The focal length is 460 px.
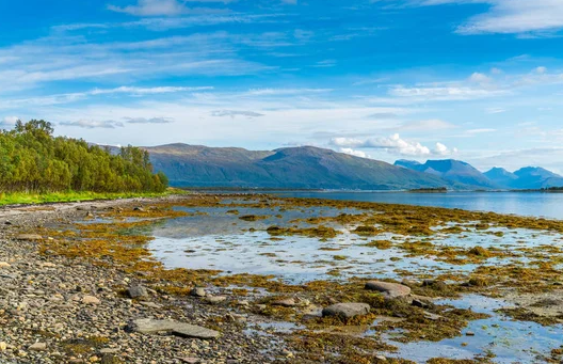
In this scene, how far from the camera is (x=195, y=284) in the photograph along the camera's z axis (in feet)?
75.7

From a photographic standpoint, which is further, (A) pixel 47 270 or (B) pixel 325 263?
(B) pixel 325 263

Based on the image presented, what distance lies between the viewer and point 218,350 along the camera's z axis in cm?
1292

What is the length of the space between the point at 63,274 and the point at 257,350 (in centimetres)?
1320

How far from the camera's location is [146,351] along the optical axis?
12.4 m

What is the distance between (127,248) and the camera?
36370 mm

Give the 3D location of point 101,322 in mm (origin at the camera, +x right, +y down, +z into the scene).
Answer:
(-5614, 4404, 14600)

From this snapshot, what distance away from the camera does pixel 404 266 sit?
3036cm

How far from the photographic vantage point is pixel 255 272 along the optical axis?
2727 cm

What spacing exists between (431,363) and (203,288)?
11.7 metres

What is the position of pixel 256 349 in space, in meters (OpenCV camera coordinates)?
(-0.72, 4.82, 13.37)

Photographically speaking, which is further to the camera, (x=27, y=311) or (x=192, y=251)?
(x=192, y=251)

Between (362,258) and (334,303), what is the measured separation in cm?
1448

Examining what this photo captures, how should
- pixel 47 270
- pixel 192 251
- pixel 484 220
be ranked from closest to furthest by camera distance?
1. pixel 47 270
2. pixel 192 251
3. pixel 484 220

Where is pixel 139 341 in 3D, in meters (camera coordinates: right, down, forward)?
(-4.02, 4.49, 13.18)

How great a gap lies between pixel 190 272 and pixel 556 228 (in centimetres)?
5174

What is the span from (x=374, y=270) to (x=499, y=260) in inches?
418

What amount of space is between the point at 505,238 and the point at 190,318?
41.7 metres

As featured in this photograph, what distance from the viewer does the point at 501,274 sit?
89.1 feet

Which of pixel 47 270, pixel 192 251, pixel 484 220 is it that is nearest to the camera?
pixel 47 270

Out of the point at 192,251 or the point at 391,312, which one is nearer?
the point at 391,312

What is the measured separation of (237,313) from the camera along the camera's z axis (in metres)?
17.8

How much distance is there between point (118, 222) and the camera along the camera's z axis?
195ft
